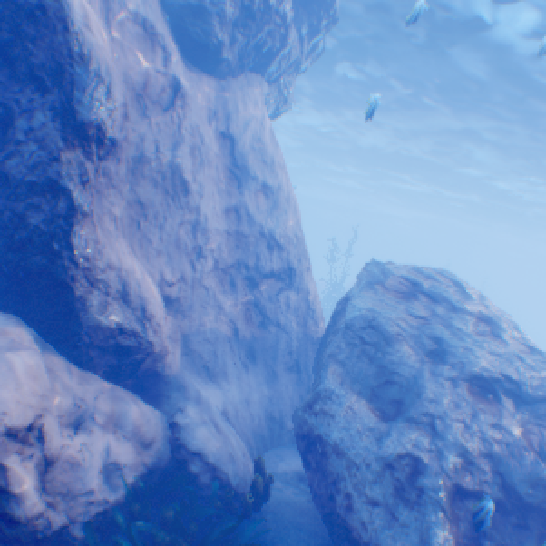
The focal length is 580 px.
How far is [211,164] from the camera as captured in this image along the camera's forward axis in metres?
11.6

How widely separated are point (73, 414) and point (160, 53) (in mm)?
6248

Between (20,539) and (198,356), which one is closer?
(20,539)

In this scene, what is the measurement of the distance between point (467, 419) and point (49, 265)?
6.60 meters

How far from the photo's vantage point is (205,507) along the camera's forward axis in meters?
7.36

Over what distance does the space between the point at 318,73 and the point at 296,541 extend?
855 inches

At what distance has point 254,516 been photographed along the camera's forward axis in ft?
26.5

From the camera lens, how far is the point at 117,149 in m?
8.59

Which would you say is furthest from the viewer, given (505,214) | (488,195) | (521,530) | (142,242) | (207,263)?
(505,214)

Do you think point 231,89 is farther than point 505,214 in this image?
No

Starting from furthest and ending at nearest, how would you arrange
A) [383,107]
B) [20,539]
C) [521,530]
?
[383,107], [521,530], [20,539]

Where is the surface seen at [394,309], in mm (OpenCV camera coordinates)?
(2294, 735, 10785)

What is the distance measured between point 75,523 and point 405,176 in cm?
3957

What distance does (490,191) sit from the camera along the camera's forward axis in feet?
130

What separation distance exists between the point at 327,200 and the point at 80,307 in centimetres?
6667

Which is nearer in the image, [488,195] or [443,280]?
[443,280]

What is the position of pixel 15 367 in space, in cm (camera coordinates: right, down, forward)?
(-290, 111, 661)

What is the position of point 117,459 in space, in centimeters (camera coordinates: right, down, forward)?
(-204, 249, 748)

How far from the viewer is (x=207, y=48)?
11482 mm

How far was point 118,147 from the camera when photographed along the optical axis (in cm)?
861

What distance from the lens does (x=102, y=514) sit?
23.2 feet

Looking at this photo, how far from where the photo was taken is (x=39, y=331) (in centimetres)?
804

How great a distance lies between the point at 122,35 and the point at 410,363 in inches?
276
